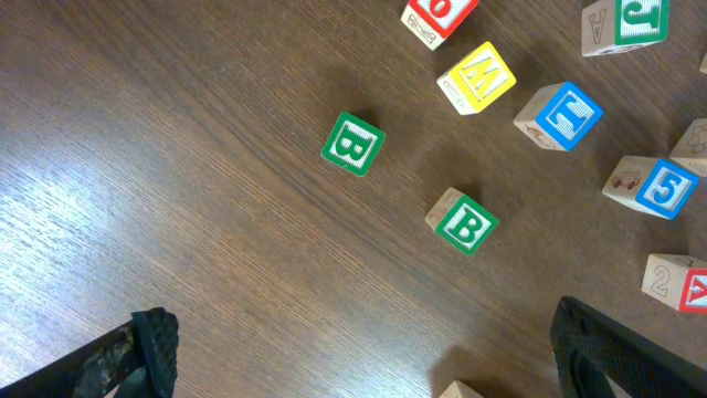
Depth reading at the point at (x=452, y=182) (mm)? Tell me briefly.
=> Somewhere near 250mm.
Tell me how far into the scene the point at (x=212, y=142) sits, measured from the camera. Give it in mm. Tell me briefly.
=> Looks like 243mm.
For this image, determine the depth of the point at (x=138, y=346). Give it in mm. Tell me briefly.
=> Close to 77mm.
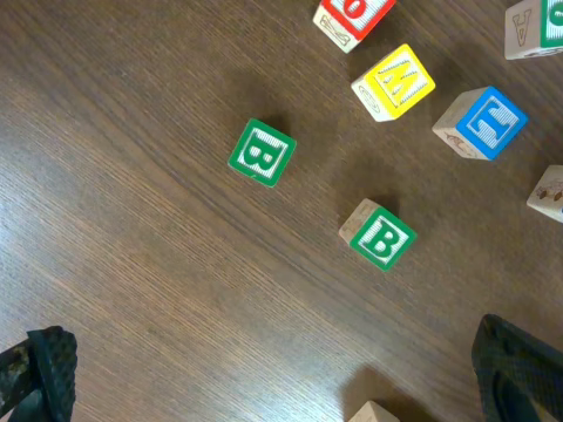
Depth reading at the point at (x=258, y=36) (mm)? Tell me briefly.
=> Somewhere near 234mm.
Tell me how far into the scene the point at (x=503, y=376) sits, measured from the camera. Give it in mm. Tell me briefly.
=> Looks like 84mm.
For this image, determine the depth of the point at (x=293, y=269). Give it in mm. Tell me briefly.
=> Close to 262mm.
